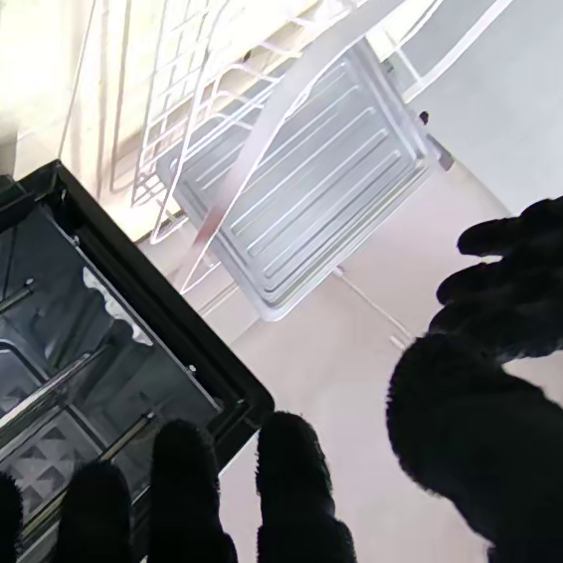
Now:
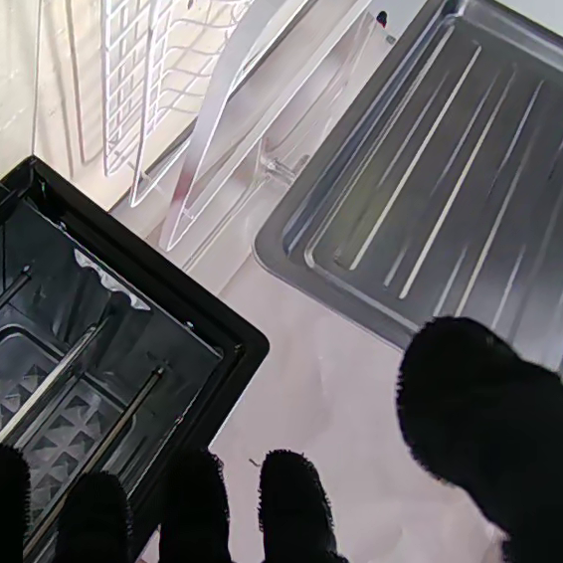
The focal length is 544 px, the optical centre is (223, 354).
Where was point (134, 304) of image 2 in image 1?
[136, 337]
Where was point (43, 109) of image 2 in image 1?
[79, 122]
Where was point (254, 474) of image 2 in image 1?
hidden
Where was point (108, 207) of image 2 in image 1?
[128, 234]
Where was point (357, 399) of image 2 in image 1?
[351, 483]
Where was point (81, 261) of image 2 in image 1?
[88, 280]
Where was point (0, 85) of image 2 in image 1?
[40, 82]
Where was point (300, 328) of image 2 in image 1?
[304, 402]
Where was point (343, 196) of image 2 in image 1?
moved
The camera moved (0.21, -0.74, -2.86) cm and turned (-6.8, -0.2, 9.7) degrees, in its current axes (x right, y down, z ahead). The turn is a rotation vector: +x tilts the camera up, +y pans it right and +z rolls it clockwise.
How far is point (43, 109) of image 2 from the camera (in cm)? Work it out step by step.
Match in image 1: (79, 122)
Lens distortion: small
Without the rotation = (79, 122) rotated by (6.8, 0.2, -9.7) degrees = (28, 72)
Shift in y = 72 - 109 = -37 px
Pixels from centre = 72 - 354 = -282 px
Depth = (focal length * move down - pixels from centre * move ahead) / shift = (544 * (-0.74) - (-282) * (-2.86)) / (-37) = (-402.56 - 806.52) / (-37) = -1209.08 / (-37) = 32.7 cm
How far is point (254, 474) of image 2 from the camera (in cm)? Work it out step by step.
Match in image 1: hidden, so can't triangulate
Estimated depth ~ 61.0 cm
